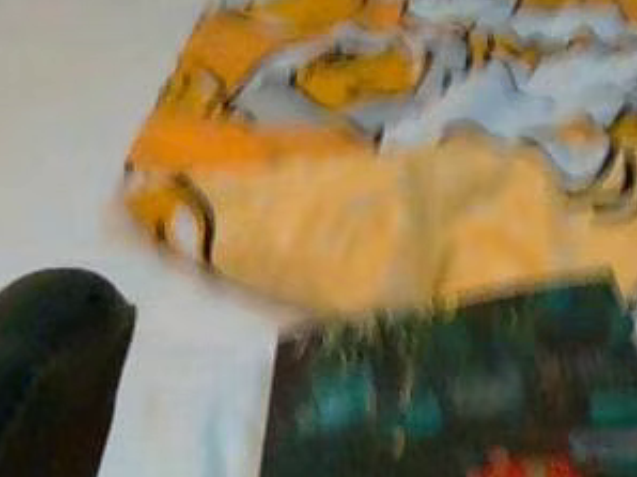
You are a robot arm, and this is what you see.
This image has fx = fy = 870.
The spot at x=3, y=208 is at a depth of 52.7 cm.
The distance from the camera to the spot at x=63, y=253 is 47.1 cm.
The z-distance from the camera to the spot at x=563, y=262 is 35.8 cm.
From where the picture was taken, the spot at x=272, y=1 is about 80.4 cm away.
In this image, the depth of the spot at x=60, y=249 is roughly 47.6 cm.
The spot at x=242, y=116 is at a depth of 57.5 cm.
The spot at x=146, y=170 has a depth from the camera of 50.1 cm.
